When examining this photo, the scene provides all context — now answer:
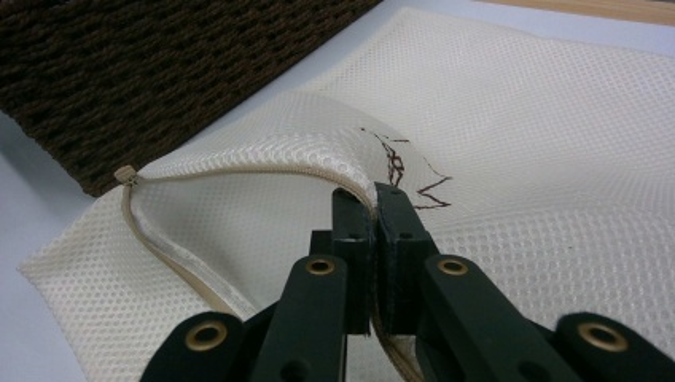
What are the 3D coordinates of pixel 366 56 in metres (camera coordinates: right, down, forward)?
(0.027, -0.117, 0.298)

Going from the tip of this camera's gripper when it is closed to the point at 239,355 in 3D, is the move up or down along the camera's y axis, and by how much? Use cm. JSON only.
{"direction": "down", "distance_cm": 1.8}

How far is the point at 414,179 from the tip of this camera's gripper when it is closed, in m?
0.105

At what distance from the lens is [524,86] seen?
0.800ft

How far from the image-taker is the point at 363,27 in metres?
0.348

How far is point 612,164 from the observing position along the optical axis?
0.635 feet

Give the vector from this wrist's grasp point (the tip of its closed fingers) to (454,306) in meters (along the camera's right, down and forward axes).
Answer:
(0.012, 0.012, -0.052)

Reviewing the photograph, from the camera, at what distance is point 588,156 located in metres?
0.200

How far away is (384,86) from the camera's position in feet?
0.890

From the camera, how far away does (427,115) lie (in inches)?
9.62

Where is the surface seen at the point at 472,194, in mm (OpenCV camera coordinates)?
(77, 2, 196)

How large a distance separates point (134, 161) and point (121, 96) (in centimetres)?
4.6

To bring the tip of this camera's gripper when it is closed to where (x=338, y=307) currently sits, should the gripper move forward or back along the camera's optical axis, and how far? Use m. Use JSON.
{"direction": "back", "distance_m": 0.051}

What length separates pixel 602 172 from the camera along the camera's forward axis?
0.192 m

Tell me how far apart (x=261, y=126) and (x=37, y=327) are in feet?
0.587

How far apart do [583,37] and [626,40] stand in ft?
0.093

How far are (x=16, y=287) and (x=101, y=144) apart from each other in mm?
99

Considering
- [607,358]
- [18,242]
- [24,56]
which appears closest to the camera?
[607,358]

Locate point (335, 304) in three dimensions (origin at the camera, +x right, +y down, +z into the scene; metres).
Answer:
(0.000, 0.020, 0.062)

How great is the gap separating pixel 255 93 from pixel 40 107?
14.8 cm

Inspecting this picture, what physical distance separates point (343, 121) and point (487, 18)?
0.635 feet

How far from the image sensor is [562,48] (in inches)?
9.86

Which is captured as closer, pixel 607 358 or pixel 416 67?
pixel 607 358

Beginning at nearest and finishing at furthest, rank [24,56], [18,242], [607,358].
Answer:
[607,358] < [24,56] < [18,242]

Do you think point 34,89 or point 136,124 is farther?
point 136,124

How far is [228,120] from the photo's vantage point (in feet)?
0.923

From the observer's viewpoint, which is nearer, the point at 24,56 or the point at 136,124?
the point at 24,56
